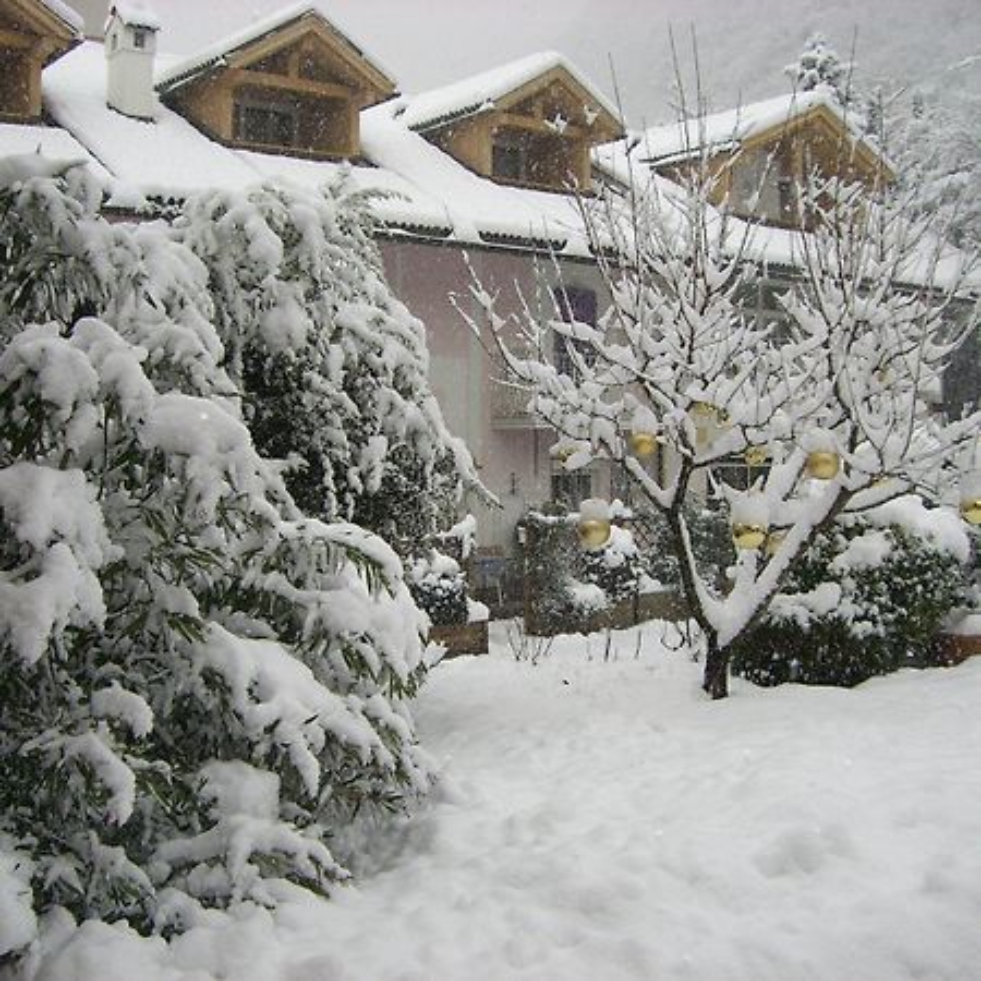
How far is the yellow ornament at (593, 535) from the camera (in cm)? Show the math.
Edges: (579, 531), (611, 531)
Real size ≈ 22.8 cm
Apparent size = 611 − 579 = 32 px
Focal length ≈ 1050 px
Depth = focal length × real size / apparent size = 1050 × 22.8 / 32 = 748.1 cm
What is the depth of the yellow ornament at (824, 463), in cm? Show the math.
Edges: (805, 465), (840, 465)
Real size ≈ 20.7 cm
Apparent size = 840 − 805 = 35 px
Depth = focal length × real size / apparent size = 1050 × 20.7 / 35 = 621.0 cm
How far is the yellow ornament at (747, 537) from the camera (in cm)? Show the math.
Edges: (732, 534), (767, 534)
Real size ≈ 21.9 cm
Apparent size = 767 − 732 = 35 px
Depth = focal length × real size / apparent size = 1050 × 21.9 / 35 = 657.0 cm
